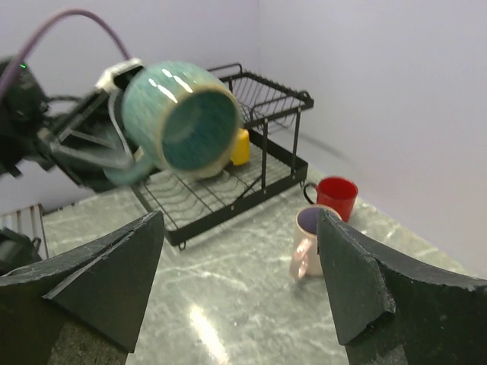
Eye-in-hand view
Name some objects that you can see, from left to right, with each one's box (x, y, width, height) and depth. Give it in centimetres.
1. black metal dish rack: [132, 63, 182, 186], 74.5 cm
2. pink mug: [289, 205, 52, 75], 54.6 cm
3. red mug: [303, 176, 55, 46], 71.5 cm

